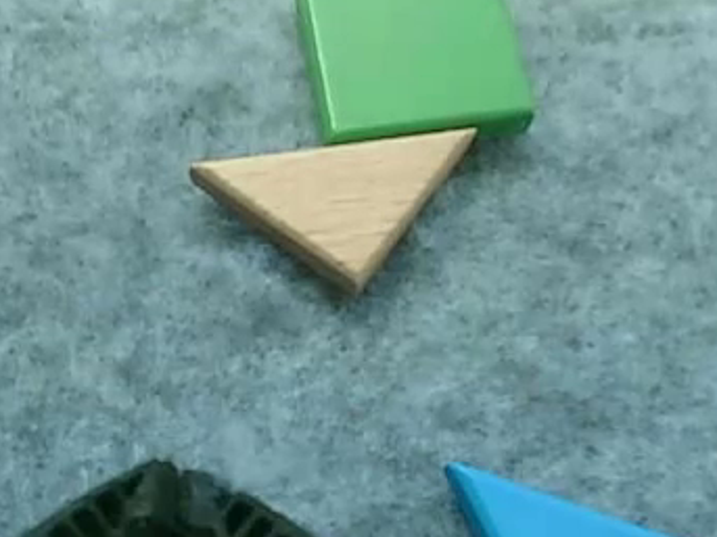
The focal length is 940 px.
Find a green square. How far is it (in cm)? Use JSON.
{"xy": [410, 34], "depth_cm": 16.3}
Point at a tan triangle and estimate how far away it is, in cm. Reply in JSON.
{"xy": [335, 205], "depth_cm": 15.4}
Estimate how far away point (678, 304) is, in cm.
15.7
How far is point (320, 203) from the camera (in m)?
0.15
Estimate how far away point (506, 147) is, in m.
0.17
